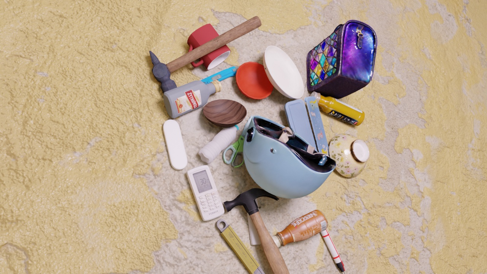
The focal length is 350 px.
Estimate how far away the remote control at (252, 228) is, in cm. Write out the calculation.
Edges: (247, 214), (256, 245)
True span parallel to the image plane ≈ 8.6 cm
Apparent span = √((256 − 247)² + (245 − 214)²) = 32 px
Distance from the camera = focal length × true span / apparent span = 350 × 8.6 / 32 = 94.1 cm
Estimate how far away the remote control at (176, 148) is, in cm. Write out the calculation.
Edges: (169, 119), (180, 170)
True span parallel to the image plane ≈ 13.5 cm
Apparent span = √((180 − 169)² + (170 − 119)²) = 52 px
Distance from the camera = focal length × true span / apparent span = 350 × 13.5 / 52 = 90.9 cm
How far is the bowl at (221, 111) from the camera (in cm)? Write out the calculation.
Edges: (202, 112), (246, 112)
True span parallel to the image plane ≈ 12.0 cm
Apparent span = 246 − 202 = 44 px
Distance from the camera = focal length × true span / apparent span = 350 × 12.0 / 44 = 95.5 cm
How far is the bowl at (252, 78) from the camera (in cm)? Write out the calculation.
Edges: (244, 63), (261, 99)
True span parallel to the image plane ≈ 12.1 cm
Apparent span = √((261 − 244)² + (99 − 63)²) = 40 px
Distance from the camera = focal length × true span / apparent span = 350 × 12.1 / 40 = 105.9 cm
